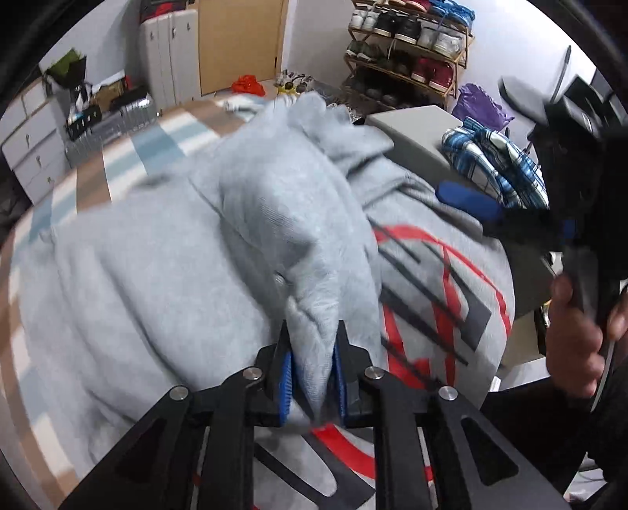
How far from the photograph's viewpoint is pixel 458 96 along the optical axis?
0.774 meters

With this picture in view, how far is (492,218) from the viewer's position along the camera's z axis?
116mm

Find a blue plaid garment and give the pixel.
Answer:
(494, 165)

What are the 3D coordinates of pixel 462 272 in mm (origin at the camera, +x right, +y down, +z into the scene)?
(146, 4, 205)

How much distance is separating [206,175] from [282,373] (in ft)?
0.507

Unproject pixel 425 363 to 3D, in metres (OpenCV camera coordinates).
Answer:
(0.084, 0.071, 0.158)

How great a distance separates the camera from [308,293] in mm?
98

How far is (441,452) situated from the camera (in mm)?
44

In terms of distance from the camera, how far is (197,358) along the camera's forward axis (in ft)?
0.336

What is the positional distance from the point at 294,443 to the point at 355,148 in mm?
265

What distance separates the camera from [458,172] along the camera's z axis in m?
0.263

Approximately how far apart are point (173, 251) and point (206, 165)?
0.269 ft

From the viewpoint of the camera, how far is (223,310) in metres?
0.119

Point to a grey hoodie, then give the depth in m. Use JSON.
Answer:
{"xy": [156, 283], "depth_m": 0.117}

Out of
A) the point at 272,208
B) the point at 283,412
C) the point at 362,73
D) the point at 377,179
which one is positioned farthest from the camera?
the point at 362,73

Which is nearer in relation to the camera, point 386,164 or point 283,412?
point 283,412

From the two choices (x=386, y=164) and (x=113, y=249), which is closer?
(x=113, y=249)

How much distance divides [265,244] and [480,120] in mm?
1185

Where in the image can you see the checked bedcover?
(130, 156)

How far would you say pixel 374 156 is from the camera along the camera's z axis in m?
0.255
